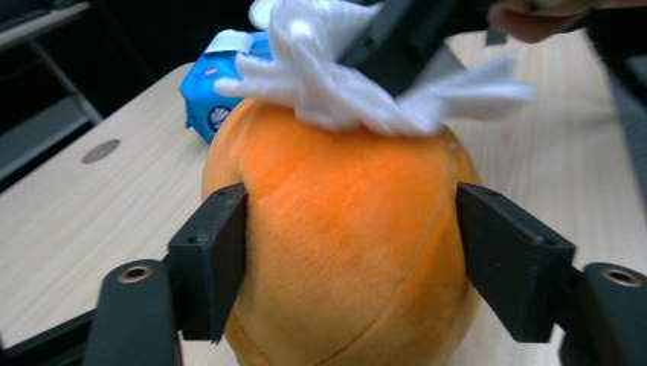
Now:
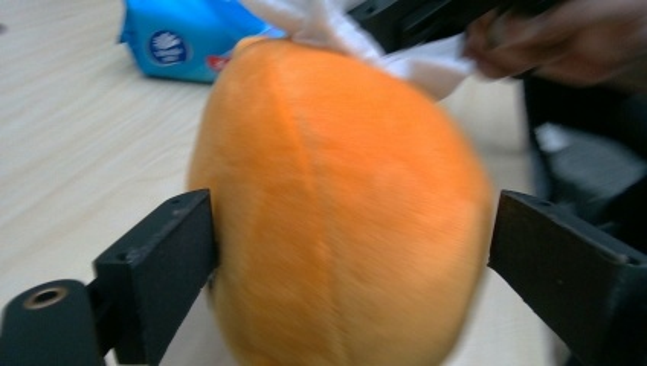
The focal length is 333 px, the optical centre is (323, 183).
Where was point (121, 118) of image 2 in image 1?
[198, 189]
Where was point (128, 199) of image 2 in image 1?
hidden
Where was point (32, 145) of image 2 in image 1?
[141, 228]
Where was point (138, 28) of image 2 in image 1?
[196, 112]
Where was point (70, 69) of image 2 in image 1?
[161, 159]
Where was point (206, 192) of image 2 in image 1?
on the gripper
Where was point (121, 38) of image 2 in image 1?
[187, 124]
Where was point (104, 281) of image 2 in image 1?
on the gripper
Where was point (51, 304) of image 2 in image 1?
on the gripper
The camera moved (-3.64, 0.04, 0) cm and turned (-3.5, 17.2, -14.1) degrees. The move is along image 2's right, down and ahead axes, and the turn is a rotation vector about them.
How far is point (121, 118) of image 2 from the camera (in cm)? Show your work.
Same point in image 1: (198, 189)
Lens distortion: small
Without the rotation = (198, 189) rotated by (3.5, -17.2, 14.1) degrees = (71, 118)
Disparity in x = 71 − 121 = -50 px
Pixels from centre = 71 − 323 = -252 px
Depth = (focal length × move right − pixels from centre × move ahead) / disparity = (333 × (-3.64) − (-252) × 0) / (-50) = (-1212.12 − 0) / (-50) = -1212.12 / (-50) = 24.2 cm
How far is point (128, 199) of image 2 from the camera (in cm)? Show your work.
Same point in image 1: hidden, so can't triangulate
Estimated depth ≈ 20.0 cm
